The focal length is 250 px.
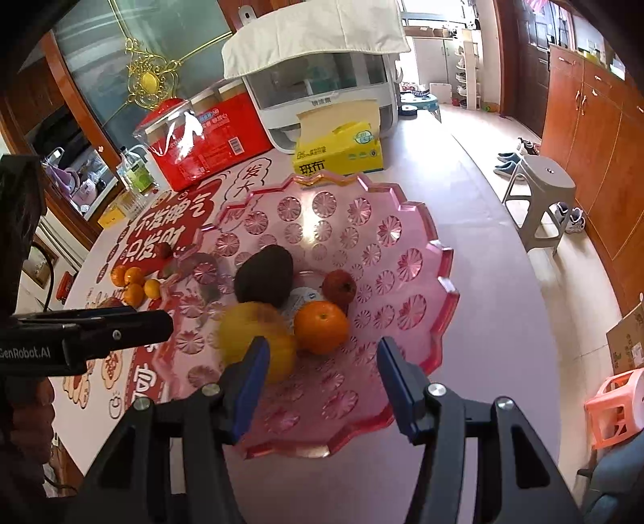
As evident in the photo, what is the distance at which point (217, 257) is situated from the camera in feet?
0.879

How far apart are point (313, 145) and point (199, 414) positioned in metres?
0.368

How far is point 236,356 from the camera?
0.539 feet

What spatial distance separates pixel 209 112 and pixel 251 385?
0.537m

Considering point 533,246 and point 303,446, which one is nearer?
point 303,446

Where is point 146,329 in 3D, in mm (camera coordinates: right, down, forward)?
(-95, 28, 106)

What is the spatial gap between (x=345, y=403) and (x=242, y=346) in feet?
0.268

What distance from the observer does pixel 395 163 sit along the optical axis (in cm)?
35.3

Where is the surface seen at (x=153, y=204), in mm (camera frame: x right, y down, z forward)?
(-480, -206, 556)

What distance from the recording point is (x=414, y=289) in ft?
0.593

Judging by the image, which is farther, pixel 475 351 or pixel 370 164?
pixel 370 164

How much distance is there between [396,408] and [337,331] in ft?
0.375

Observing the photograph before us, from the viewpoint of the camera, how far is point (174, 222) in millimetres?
445

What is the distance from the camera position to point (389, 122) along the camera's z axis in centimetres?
36.9

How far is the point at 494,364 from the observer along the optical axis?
168 mm

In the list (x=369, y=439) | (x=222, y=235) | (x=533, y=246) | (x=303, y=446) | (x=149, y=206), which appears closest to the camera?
(x=303, y=446)

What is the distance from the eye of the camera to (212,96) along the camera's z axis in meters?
0.383

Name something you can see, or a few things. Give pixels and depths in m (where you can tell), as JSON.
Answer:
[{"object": "red lychee", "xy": [339, 285], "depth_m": 0.218}, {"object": "dark avocado", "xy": [263, 275], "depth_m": 0.224}, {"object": "pink glass fruit plate", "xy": [405, 262]}, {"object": "yellow pear", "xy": [243, 328], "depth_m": 0.168}]
